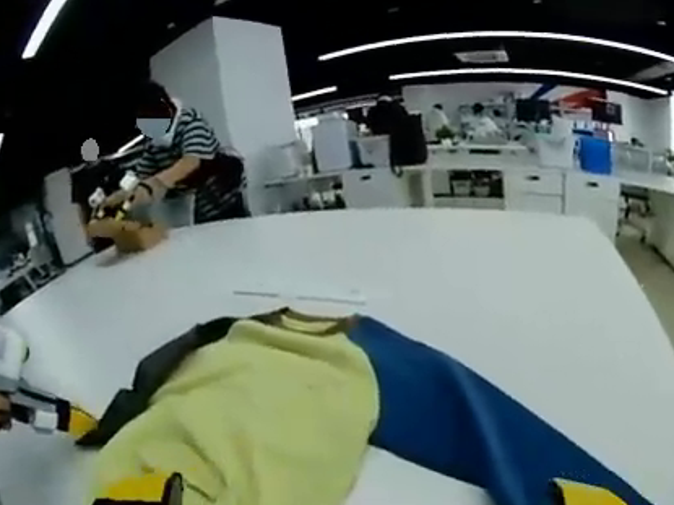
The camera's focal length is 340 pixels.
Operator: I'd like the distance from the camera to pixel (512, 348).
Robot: Close to 35.1 centimetres.
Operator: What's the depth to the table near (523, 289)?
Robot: About 47.5 centimetres from the camera.
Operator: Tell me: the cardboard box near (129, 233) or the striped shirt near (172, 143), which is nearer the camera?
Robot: The cardboard box is nearer the lens.
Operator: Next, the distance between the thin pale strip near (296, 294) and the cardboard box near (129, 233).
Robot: roughly 108.2 centimetres
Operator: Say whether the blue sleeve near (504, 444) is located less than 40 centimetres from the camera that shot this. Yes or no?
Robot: Yes.
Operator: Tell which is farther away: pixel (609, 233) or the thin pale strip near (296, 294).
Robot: It would be pixel (609, 233).
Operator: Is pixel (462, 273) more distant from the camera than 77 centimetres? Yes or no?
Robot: No.
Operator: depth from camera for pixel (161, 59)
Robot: Its depth is about 268.2 centimetres.
